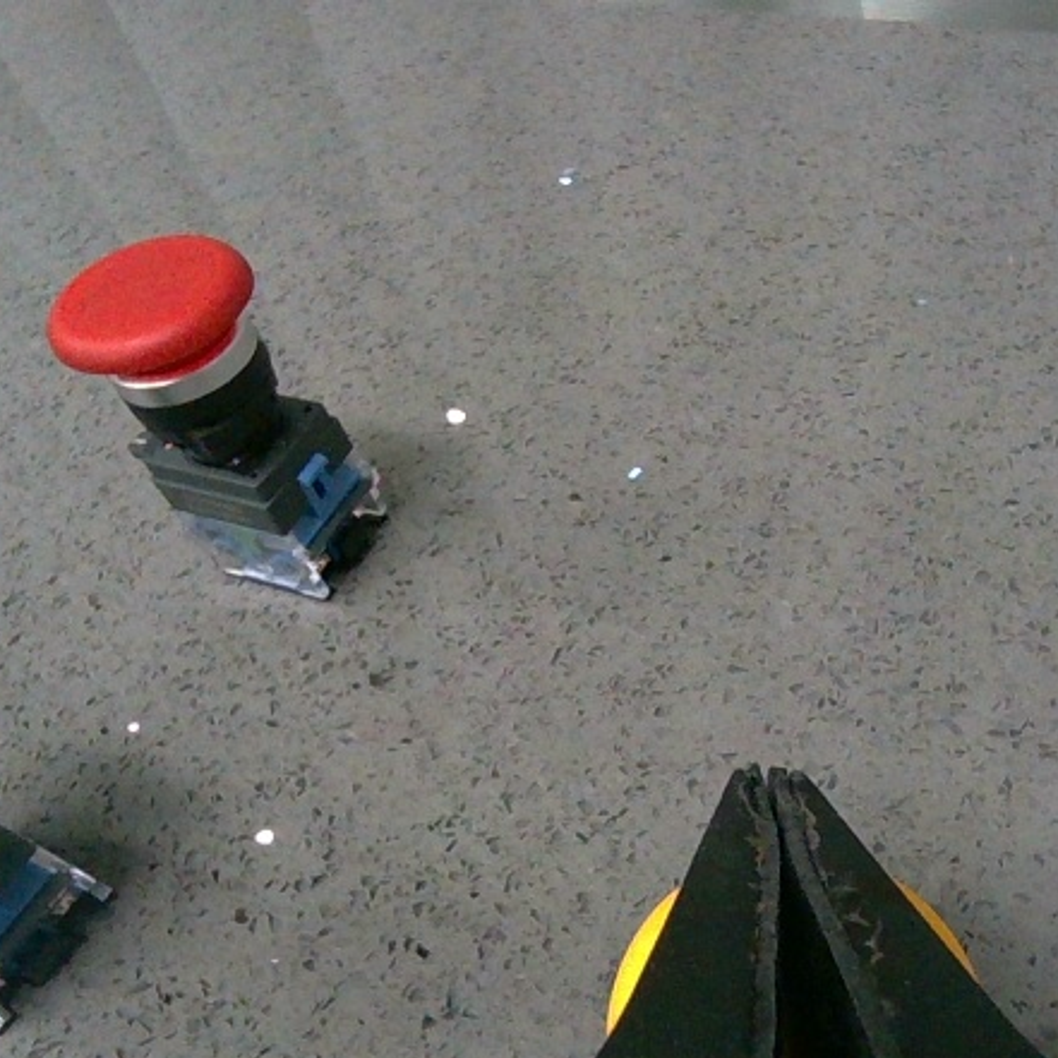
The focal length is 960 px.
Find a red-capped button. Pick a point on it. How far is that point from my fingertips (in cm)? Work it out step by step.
Where the fingertips would meet: at (730, 801), depth ≈ 10.0 cm
Red-capped button: at (152, 310), depth ≈ 17.6 cm
Forward = object depth - fingertip depth = 17.6 - 10.0 = 7.6 cm
Right of the fingertips ≈ -10.1 cm
Down from the fingertips ≈ -7.4 cm
Total distance = sqrt(forward^2 + right^2 + down^2) = sqrt(7.6^2 + (-10.1)^2 + (-7.4)^2) = 14.6 cm
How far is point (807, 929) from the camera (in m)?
0.077
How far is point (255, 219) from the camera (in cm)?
33.3
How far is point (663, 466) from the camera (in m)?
0.244
